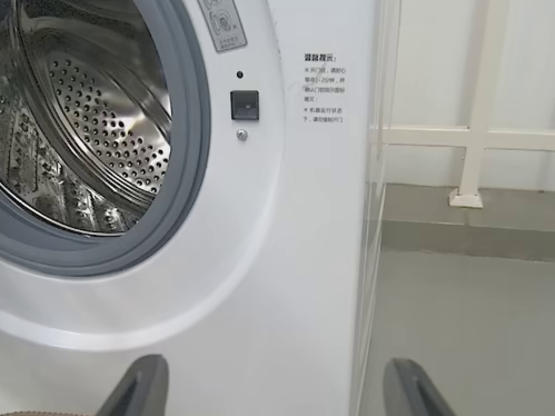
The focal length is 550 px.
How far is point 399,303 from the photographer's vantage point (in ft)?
3.315

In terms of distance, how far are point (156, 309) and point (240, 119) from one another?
0.677ft

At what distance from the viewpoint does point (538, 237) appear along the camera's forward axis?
44.09 inches

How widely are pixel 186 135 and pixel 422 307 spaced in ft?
2.272

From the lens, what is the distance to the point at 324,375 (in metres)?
0.483

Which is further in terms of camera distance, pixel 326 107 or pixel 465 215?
pixel 465 215

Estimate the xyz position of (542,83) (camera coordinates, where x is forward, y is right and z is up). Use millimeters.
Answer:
(1128, 514, 239)

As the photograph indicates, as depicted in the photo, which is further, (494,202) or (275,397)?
(494,202)

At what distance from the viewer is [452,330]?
92.7cm

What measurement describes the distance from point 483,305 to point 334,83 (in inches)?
29.21

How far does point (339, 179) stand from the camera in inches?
16.18

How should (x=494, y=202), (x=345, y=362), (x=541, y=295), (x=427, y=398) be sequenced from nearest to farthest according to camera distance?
(x=427, y=398), (x=345, y=362), (x=541, y=295), (x=494, y=202)

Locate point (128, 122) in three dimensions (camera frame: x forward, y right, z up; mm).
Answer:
(707, -189, 106)

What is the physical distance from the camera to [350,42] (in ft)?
1.229

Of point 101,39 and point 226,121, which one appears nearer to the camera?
point 226,121

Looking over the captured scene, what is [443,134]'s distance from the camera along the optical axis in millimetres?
1146

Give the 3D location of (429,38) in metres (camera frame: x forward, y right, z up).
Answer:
(1.131, 0.294, 0.326)

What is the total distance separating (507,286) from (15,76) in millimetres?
910

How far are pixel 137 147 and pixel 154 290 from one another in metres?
0.253

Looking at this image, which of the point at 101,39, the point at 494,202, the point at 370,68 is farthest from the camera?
the point at 494,202

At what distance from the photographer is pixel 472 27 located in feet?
3.633

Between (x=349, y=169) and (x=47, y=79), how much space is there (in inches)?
17.68

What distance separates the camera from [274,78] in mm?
406
